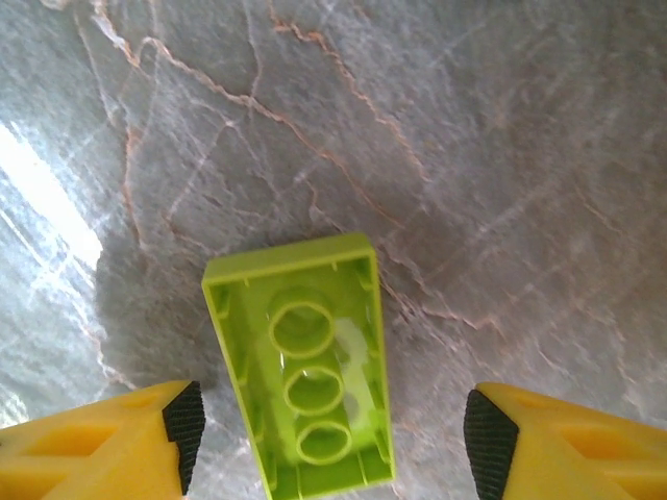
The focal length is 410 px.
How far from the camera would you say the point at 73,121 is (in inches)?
2.81

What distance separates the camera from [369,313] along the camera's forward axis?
0.285 feet

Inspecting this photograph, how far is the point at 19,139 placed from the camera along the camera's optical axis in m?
0.07

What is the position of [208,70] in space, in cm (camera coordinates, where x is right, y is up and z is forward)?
(-2.1, 3.2, 7.1)

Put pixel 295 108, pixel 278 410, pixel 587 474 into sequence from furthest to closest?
pixel 278 410 > pixel 295 108 > pixel 587 474

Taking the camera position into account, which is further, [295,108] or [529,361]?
[529,361]

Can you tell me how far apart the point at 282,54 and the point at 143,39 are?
2.3 centimetres

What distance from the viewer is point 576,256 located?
9.9cm

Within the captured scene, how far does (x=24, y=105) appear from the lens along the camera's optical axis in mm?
69

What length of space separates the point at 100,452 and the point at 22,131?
0.06 meters

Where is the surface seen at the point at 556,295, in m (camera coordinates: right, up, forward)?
(0.057, -0.011, 0.103)

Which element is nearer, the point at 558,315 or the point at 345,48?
the point at 345,48

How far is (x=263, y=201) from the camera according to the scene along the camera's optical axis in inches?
3.23

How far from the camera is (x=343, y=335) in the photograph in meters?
0.09

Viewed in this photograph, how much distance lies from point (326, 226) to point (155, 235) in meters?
0.04

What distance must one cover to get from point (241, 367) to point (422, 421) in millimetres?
57

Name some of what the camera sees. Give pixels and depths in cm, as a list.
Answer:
- green lego (302, 365): 8.7 cm

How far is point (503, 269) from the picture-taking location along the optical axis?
97mm
